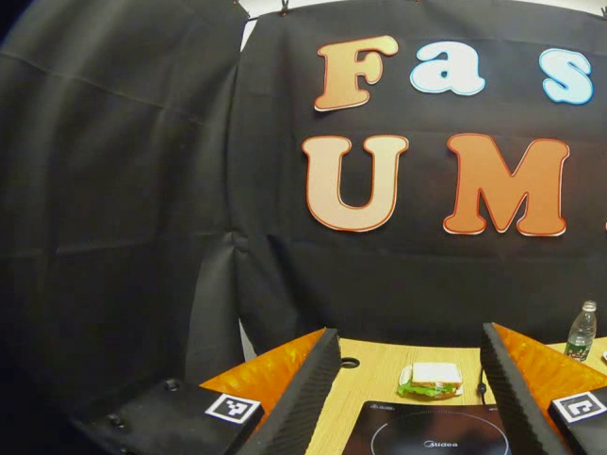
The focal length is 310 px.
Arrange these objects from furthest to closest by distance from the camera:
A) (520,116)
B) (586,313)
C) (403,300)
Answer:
(403,300)
(520,116)
(586,313)

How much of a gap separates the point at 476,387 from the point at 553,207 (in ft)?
1.896

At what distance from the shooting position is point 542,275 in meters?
0.629

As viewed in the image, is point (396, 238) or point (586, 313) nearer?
point (586, 313)

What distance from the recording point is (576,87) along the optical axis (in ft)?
1.679

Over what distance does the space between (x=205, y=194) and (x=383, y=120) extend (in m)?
0.597

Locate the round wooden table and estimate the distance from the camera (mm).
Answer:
(369, 383), 617 mm

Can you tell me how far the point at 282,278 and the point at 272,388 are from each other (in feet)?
3.019

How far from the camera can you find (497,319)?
0.706 m

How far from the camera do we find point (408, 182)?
2.548 feet

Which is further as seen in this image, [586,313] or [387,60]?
[387,60]

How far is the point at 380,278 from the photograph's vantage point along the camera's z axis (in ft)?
2.792

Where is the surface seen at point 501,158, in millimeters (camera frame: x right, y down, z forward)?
(516, -205, 649)

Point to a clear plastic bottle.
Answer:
(582, 332)

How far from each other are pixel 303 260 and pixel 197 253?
1.091 ft

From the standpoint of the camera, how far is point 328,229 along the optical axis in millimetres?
895

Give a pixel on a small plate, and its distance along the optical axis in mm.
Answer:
[408, 374], 617 mm

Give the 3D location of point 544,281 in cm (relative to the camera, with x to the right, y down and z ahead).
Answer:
(64.3, 19.6, 62.7)

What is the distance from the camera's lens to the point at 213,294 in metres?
0.894

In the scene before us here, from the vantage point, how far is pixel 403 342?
0.851 m
